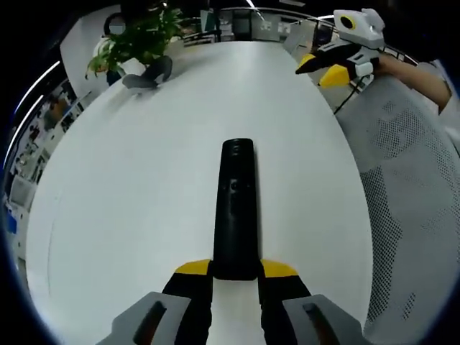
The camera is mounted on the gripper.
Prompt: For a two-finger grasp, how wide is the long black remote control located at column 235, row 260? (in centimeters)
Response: 3.5 centimeters

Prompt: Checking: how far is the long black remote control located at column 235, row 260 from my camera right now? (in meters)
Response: 0.105 meters

